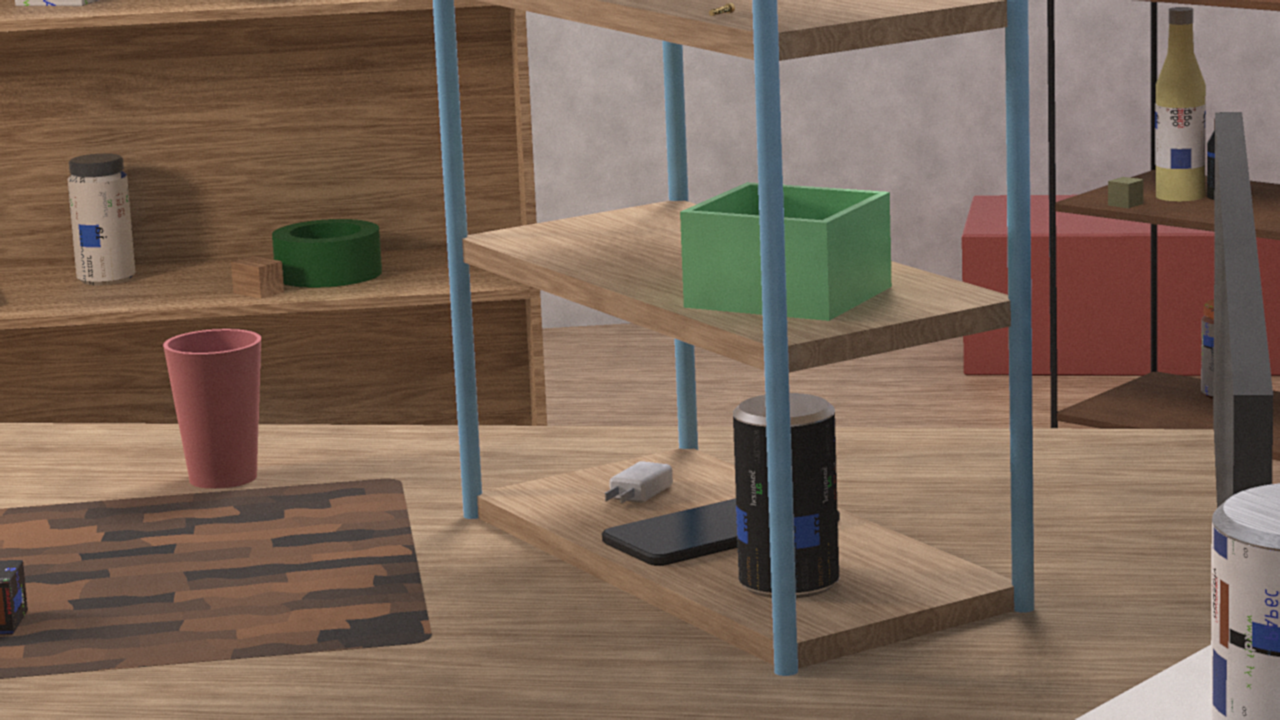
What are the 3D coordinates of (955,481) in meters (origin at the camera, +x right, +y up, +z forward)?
(0.233, -0.090, 2.314)

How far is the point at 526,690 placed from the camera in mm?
1936

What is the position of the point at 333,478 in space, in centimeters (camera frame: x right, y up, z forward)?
(-23.3, -9.0, 238.8)

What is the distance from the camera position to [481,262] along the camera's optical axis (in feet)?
7.23

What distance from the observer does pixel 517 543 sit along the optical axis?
221.6 centimetres

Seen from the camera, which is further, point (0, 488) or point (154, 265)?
point (154, 265)

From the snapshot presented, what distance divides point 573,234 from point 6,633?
0.48 meters

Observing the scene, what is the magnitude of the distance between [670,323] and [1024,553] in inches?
10.78

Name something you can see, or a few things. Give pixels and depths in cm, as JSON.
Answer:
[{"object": "cup", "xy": [217, 404], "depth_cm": 235.1}, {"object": "charger", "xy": [640, 482], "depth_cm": 223.4}]

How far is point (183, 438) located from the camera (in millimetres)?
2376

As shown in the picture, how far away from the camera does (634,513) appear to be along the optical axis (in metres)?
2.22

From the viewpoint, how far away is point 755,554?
6.644 feet

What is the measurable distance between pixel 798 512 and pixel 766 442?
0.166ft

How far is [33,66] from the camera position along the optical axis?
3.33 m

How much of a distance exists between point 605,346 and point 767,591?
3.39m

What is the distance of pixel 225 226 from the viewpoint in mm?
3389

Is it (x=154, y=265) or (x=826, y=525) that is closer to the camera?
(x=826, y=525)

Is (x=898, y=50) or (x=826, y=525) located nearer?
(x=826, y=525)
